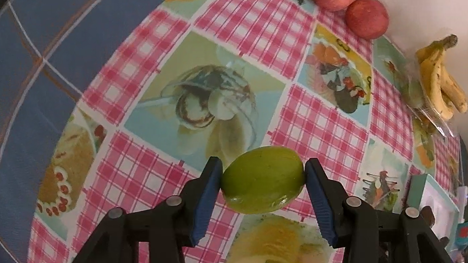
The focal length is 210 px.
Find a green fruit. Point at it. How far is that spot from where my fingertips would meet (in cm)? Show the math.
Where the fingertips would meet: pixel (260, 160), depth: about 13.1 cm
Green fruit: pixel (264, 179), depth: about 10.3 cm
Ahead = object depth - fingertip depth = 10.3 - 13.1 = -2.8 cm
Right of the fingertips: about 0.2 cm
Down from the fingertips: about 0.3 cm
Total distance = sqrt(ahead^2 + right^2 + down^2) = sqrt((-2.8)^2 + 0.2^2 + 0.3^2) = 2.8 cm
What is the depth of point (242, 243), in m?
0.147
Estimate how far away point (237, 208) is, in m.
0.110
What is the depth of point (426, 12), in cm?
28.0
